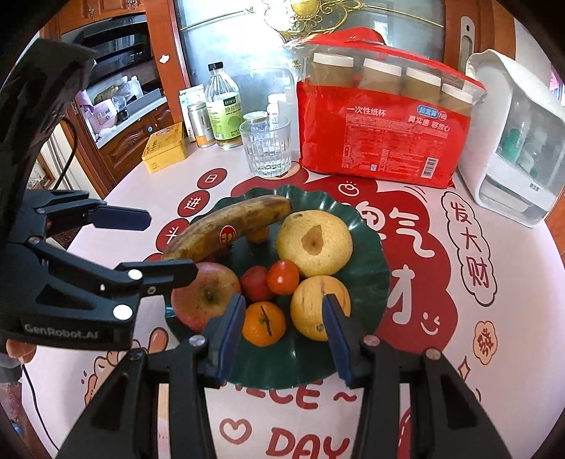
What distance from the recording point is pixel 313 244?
0.195 meters

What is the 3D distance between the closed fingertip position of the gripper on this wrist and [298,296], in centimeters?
3.7

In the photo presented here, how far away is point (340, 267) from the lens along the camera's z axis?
19.1 cm

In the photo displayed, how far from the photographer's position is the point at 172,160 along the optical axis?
0.419 metres

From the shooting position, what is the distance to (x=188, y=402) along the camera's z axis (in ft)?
0.151

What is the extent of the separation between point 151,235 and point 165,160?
22.1cm

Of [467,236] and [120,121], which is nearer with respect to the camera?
[467,236]

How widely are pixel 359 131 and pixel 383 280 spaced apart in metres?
0.204

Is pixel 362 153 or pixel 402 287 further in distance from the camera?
pixel 362 153

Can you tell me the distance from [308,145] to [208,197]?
18.0cm

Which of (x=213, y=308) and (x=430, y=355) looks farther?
(x=213, y=308)

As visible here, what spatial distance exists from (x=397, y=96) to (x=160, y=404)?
17.90 inches

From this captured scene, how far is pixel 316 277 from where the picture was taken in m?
0.175

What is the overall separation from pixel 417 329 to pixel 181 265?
8.79 inches

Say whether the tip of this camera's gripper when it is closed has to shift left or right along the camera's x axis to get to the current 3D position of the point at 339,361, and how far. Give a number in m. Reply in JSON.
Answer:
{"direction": "right", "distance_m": 0.022}

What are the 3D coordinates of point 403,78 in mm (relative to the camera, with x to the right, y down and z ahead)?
(164, -225, 195)

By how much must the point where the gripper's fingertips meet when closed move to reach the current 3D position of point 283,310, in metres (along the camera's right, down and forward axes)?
(-0.001, 0.028, 0.071)

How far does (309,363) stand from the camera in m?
0.161

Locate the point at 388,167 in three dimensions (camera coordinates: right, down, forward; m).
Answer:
(0.167, -0.119, 0.299)

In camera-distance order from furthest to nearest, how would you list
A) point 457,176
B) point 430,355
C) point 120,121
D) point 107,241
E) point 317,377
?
point 120,121 > point 457,176 > point 107,241 > point 317,377 > point 430,355

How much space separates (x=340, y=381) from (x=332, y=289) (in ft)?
0.298

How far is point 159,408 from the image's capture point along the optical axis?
0.144m

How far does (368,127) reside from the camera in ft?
0.826

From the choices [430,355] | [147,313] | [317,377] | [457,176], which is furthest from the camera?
[457,176]

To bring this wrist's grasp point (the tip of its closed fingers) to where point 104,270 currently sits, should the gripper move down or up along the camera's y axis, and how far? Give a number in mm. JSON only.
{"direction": "up", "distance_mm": 24}

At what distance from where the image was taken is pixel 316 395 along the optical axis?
15.5 centimetres

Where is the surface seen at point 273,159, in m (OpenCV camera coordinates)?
(-0.016, -0.134, 0.329)
